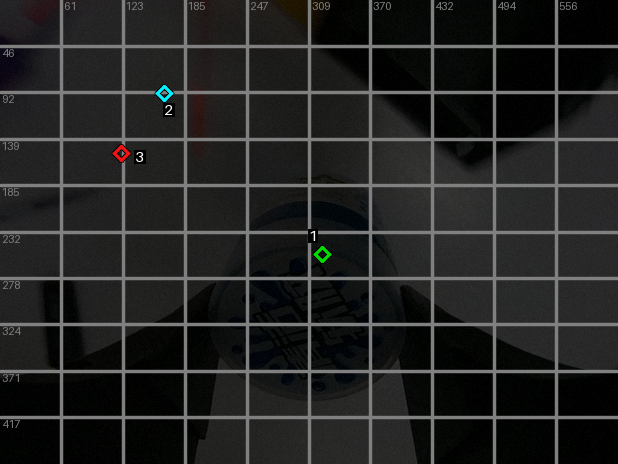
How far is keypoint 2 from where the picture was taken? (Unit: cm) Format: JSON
{"estimate_cm": 24.5}

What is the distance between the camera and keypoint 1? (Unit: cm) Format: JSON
{"estimate_cm": 10.2}

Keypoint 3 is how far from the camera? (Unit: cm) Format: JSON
{"estimate_cm": 26.0}

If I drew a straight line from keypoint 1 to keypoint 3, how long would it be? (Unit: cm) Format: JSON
{"estimate_cm": 21.7}

